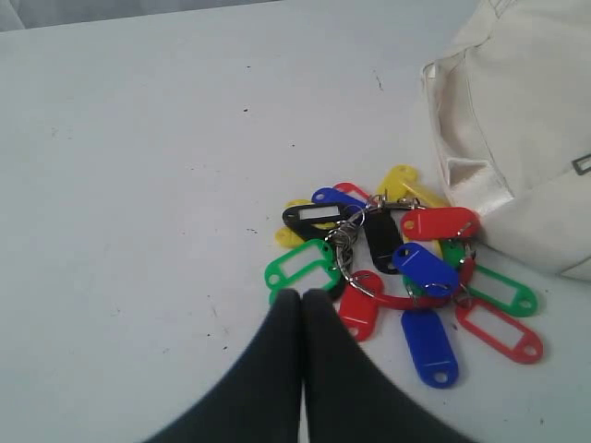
Query: What is the depth value of the key tags located at <398, 267>?
Result: roughly 0.280m
Query: Depth reading at the point at <490, 158>?
Result: roughly 0.304m
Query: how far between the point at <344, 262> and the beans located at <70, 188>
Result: I'd need a view that shows the beans, and this one doesn't.
Query: distance camera the point at <521, 202>
Result: roughly 0.275m
